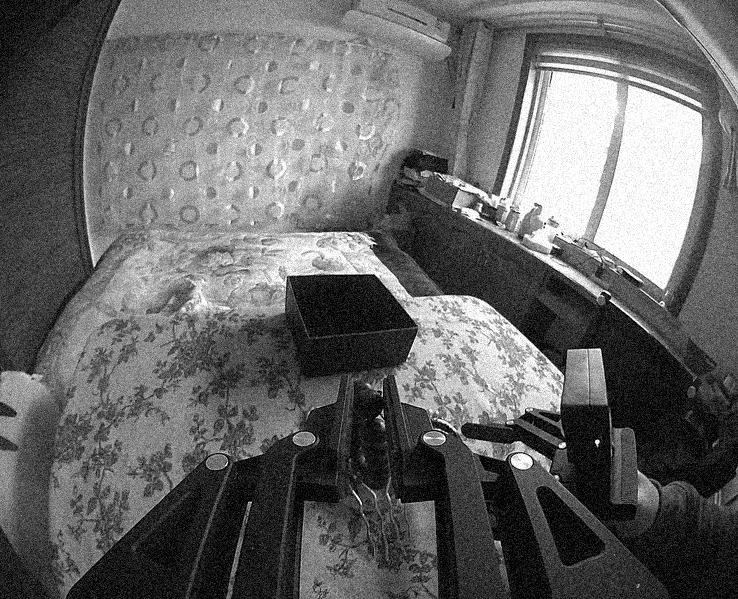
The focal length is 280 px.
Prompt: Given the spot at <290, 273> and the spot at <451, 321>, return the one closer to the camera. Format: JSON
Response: {"estimate": "spot at <451, 321>"}

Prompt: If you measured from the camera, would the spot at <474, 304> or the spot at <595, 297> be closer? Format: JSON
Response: {"estimate": "spot at <474, 304>"}

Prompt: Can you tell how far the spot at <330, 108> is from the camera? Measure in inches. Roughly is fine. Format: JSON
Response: {"estimate_in": 64}

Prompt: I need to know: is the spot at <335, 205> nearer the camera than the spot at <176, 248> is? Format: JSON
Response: {"estimate": false}

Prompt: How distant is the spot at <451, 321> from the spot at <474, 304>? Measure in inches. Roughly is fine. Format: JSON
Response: {"estimate_in": 4}

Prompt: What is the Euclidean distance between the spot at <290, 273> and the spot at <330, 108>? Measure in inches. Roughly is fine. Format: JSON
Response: {"estimate_in": 56}

